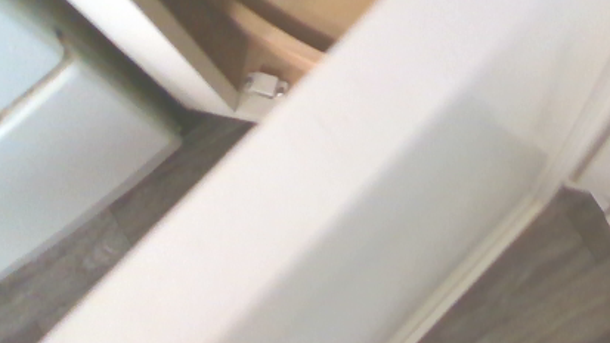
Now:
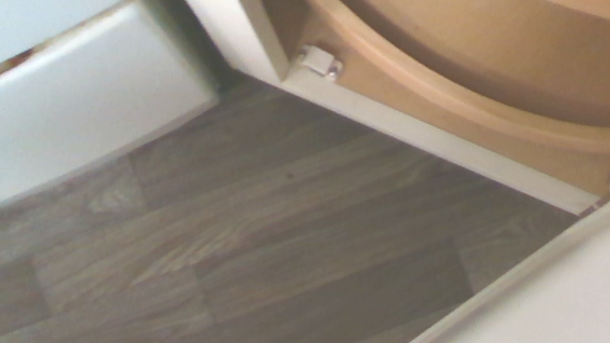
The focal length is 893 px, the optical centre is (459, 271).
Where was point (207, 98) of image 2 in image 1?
[168, 141]
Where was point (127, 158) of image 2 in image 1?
[109, 213]
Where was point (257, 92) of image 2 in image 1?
[217, 127]
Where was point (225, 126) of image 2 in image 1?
[194, 165]
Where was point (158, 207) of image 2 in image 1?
hidden
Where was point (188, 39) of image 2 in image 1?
[138, 89]
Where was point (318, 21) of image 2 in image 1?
[257, 48]
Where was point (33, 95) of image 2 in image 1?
[0, 165]
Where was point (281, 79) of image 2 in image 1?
[233, 108]
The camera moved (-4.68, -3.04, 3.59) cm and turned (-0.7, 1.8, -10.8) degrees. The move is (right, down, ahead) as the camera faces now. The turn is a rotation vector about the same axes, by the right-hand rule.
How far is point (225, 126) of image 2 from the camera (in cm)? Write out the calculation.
Match in image 1: (194, 165)
Lens distortion: small
Corrected for the turn = (194, 165) rotated by (0.7, -1.8, 10.8) degrees = (189, 102)
Disparity in x = 189 - 225 = -36 px
Pixels from centre = 189 - 459 = -270 px
Depth = (focal length * move right - pixels from centre * move ahead) / disparity = (893 * (-4.68) - (-270) * 3.59) / (-36) = (-4179.24 - (-969.3)) / (-36) = -3209.94 / (-36) = 89.2 cm
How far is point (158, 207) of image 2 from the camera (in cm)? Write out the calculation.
Match in image 1: hidden, so can't triangulate
Depth ≈ 89.7 cm
